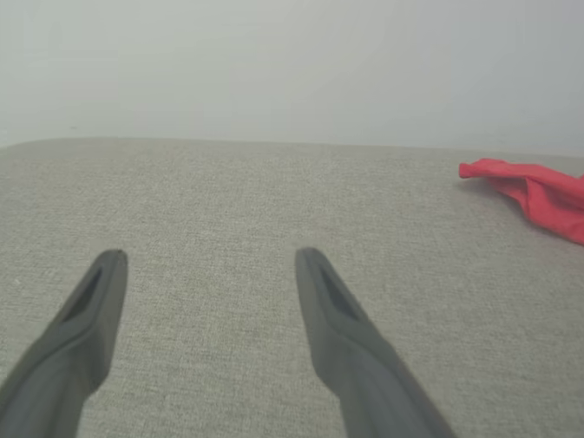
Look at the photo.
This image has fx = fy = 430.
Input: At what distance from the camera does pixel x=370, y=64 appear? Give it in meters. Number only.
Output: 0.591
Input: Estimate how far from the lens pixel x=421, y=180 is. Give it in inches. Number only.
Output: 14.9
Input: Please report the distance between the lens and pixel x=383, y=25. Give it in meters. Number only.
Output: 0.564
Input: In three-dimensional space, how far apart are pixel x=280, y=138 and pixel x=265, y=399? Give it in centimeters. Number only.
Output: 50.5
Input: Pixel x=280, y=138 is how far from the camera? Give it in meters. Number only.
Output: 0.653
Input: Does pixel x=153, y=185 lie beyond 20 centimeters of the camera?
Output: Yes
